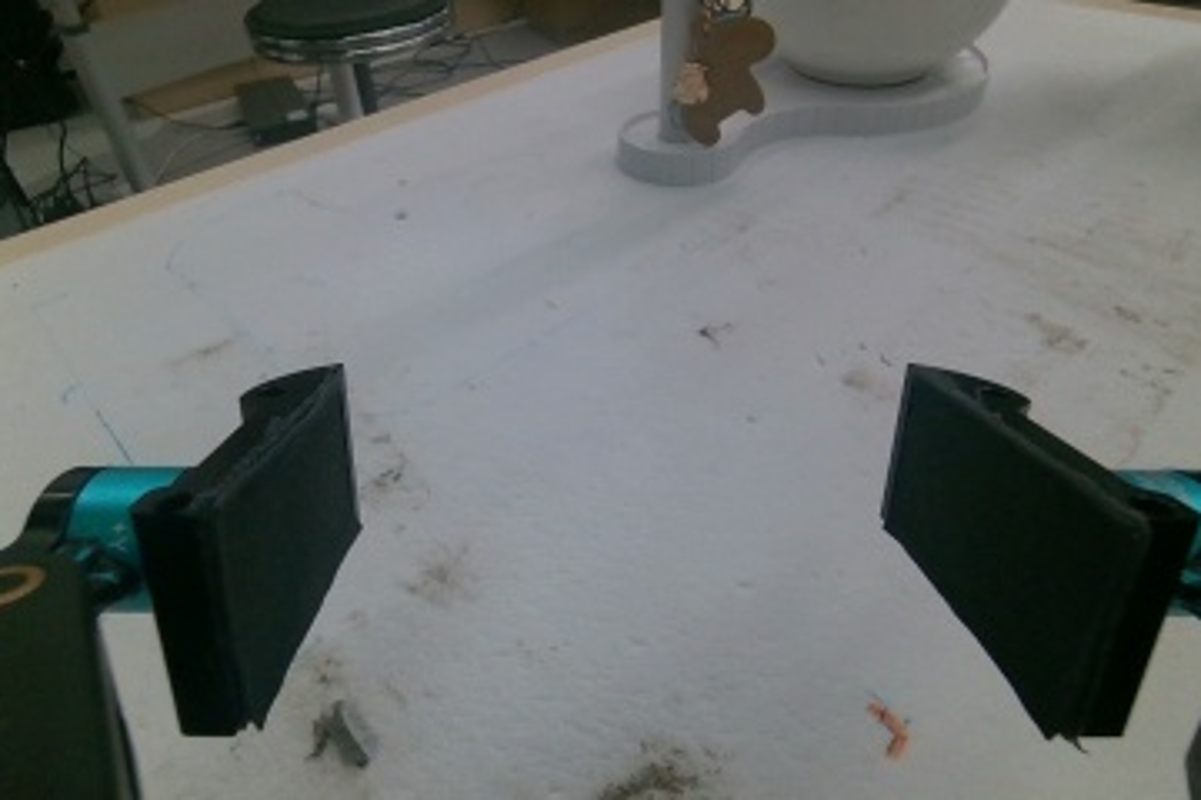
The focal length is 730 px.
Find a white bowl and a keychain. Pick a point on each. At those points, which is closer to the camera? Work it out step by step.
White bowl: pixel (865, 41), depth ≈ 35.1 cm
Keychain: pixel (732, 38), depth ≈ 30.4 cm
Depths: 30.4 < 35.1
Answer: keychain
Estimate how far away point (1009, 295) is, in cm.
26.3
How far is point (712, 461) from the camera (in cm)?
20.8
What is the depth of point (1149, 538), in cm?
6.4
